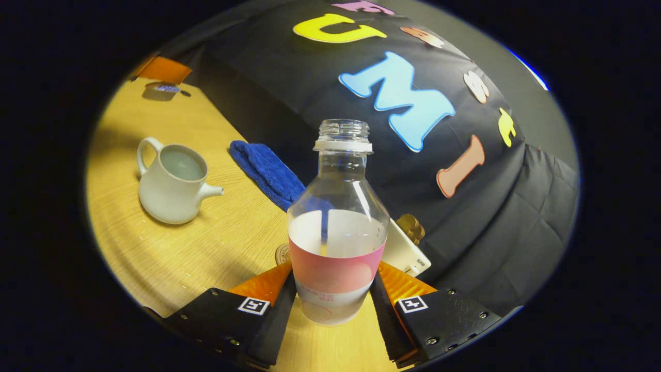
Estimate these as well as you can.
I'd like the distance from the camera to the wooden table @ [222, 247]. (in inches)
~6.0 inches

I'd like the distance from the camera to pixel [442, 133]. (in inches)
~17.7 inches

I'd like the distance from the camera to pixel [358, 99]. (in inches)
~16.1 inches

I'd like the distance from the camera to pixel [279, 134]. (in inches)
~17.2 inches

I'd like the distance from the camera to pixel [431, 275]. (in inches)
~23.2 inches

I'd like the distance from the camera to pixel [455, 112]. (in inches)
~16.9 inches

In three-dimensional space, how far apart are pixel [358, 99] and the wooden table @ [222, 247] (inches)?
~19.8 inches

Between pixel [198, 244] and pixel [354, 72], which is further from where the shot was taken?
pixel [354, 72]

